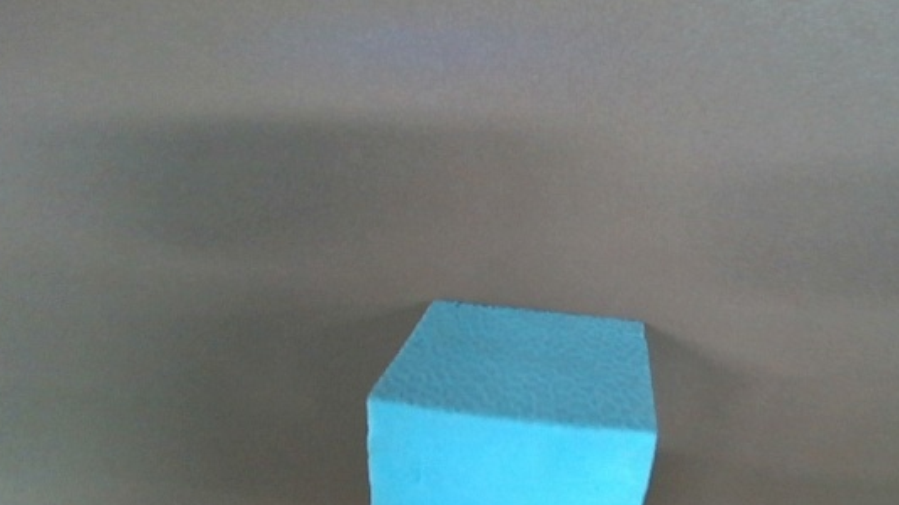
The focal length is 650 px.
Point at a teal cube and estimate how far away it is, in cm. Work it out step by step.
Pixel: (510, 416)
Edge pixels: (368, 457), (646, 486)
Span in the image = sqrt((646 - 368)**2 + (486 - 457)**2) = 280 px
Real span ~ 5.5 cm
Distance = focal length * real span / span in the image = 650 * 5.5 / 280 = 12.8 cm
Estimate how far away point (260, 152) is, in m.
0.171
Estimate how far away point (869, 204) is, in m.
0.158
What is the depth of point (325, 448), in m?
0.209
